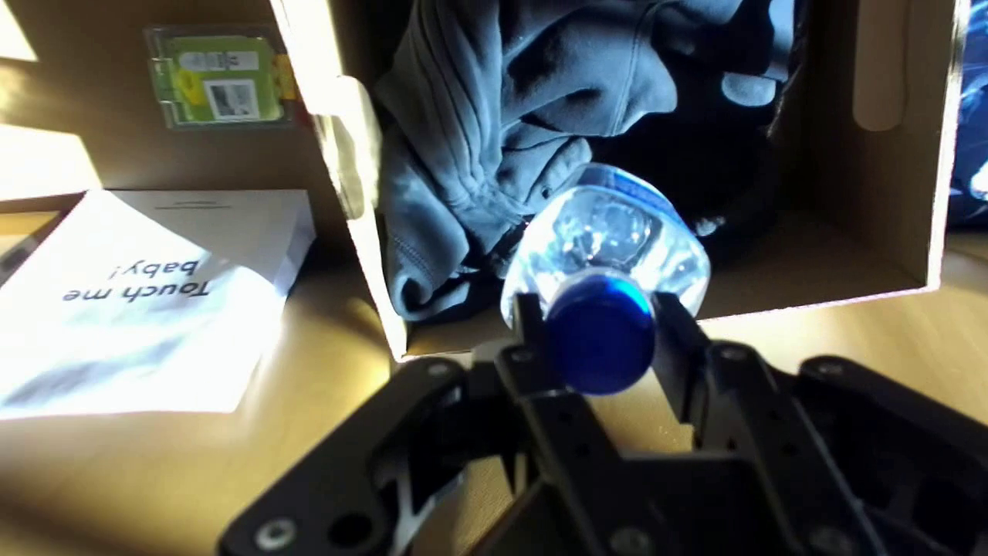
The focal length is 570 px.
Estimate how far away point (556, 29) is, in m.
0.40
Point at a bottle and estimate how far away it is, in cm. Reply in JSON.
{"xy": [608, 248], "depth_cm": 19.1}
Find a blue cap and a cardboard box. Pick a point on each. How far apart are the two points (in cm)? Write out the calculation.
Blue cap: at (598, 319), depth ≈ 15.5 cm
Cardboard box: at (852, 248), depth ≈ 44.6 cm
Difference in the image plane ≈ 25.5 cm
Depth difference = 44.6 - 15.5 = 29.1 cm
Distance = √(difference in the image plane² + depth difference²) = √(25.5² + 29.1²) = 38.7 cm
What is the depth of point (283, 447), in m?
0.40
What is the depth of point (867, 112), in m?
0.39
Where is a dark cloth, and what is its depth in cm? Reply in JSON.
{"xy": [522, 76], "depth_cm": 40.8}
